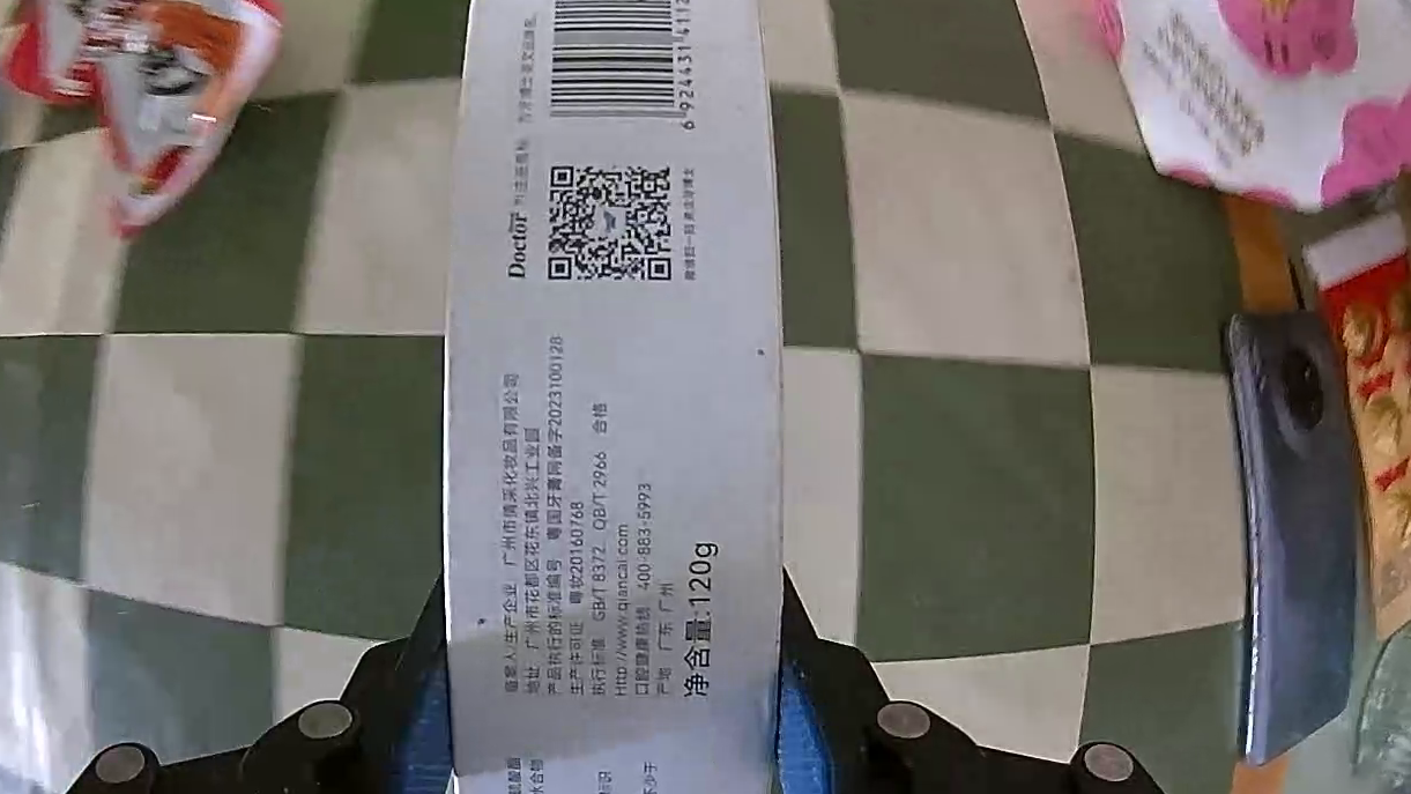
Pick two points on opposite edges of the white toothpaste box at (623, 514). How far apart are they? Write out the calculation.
Physical size ≈ 4.6 cm
Endpoints: (444, 514), (781, 514)
Size in pixels = 781 − 444 = 337 px
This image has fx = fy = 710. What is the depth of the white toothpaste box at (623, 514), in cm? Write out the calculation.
Depth = focal length × physical size / size in pixels = 710 × 4.6 / 337 = 9.7 cm
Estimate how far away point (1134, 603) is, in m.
0.160
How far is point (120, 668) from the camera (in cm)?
16.7
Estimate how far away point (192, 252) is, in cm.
18.6
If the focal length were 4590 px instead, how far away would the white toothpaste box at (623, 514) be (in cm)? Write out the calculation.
Depth = focal length × physical size / size in pixels = 4590 × 4.6 / 337 = 62.7 cm
